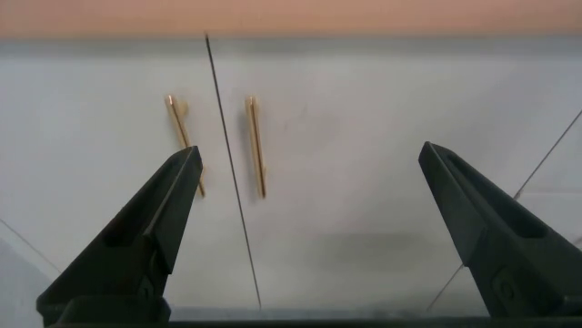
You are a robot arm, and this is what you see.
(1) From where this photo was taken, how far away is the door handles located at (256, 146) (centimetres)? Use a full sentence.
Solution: The estimated depth of the door handles located at (256, 146) from the camera is 32.4 centimetres.
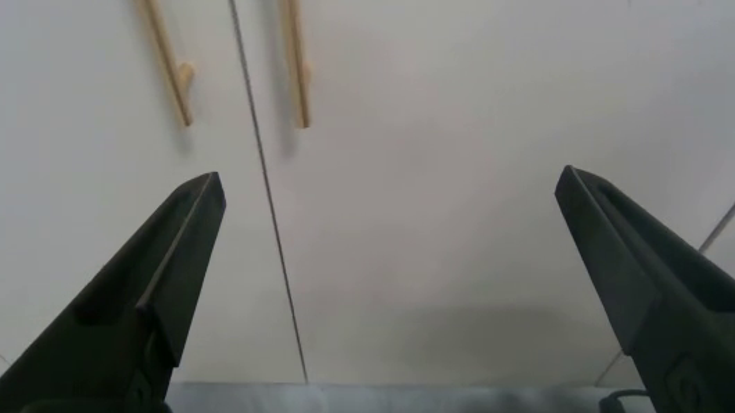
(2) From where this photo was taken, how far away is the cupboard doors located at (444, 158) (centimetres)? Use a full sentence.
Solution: The estimated depth of the cupboard doors located at (444, 158) from the camera is 34.9 centimetres.
